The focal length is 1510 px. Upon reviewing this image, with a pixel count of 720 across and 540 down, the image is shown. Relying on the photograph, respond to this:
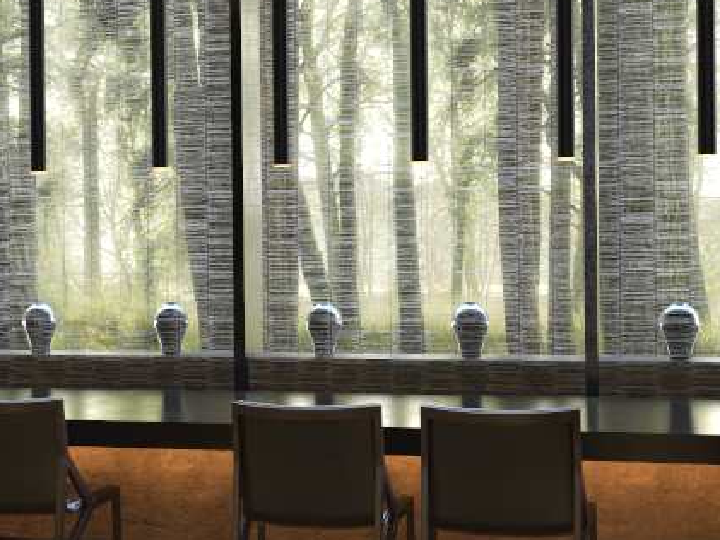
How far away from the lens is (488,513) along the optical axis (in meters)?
4.54

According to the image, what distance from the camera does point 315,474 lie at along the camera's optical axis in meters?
4.60

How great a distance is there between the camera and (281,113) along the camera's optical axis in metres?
5.38

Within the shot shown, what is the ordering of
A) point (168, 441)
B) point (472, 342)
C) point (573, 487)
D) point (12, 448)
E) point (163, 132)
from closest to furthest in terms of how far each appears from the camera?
point (573, 487) < point (12, 448) < point (168, 441) < point (163, 132) < point (472, 342)

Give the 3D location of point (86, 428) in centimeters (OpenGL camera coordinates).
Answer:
(-94, -55, -516)

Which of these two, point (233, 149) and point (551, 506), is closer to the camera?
point (551, 506)

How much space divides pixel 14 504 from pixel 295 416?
1011 millimetres

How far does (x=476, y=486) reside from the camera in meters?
4.53

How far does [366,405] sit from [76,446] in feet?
4.83

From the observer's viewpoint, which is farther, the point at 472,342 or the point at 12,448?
the point at 472,342

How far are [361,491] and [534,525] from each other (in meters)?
0.51

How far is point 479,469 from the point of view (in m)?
4.52

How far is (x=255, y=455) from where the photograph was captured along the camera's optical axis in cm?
464

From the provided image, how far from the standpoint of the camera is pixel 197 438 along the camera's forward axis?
16.7ft

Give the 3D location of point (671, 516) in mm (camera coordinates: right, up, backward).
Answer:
(1022, -819, -5177)

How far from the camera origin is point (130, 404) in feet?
18.6

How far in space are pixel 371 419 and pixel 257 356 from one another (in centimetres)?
219

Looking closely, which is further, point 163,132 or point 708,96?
point 163,132

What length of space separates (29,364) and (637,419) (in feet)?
9.73

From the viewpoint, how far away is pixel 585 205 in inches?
251

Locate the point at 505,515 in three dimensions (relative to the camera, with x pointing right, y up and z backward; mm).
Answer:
(421, -721, -4533)

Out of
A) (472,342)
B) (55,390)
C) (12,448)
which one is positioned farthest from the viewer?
(472,342)

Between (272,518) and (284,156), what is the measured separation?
1373 millimetres
